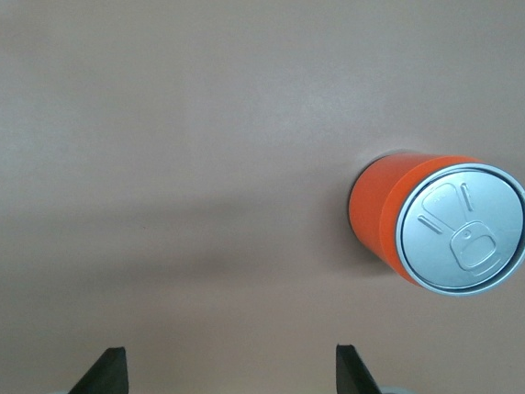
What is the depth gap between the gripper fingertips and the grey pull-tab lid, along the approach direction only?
Roughly 10.3 in
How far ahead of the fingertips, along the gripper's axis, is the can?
Roughly 10.3 in
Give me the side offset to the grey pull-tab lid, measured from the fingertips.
10.4 in to the right
